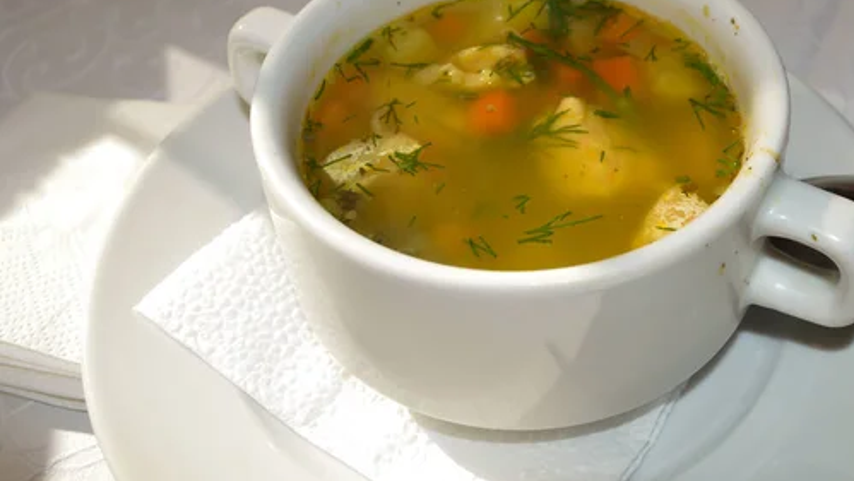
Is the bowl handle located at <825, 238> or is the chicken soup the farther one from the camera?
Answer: the chicken soup
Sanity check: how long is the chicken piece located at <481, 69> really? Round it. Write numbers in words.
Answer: three centimetres
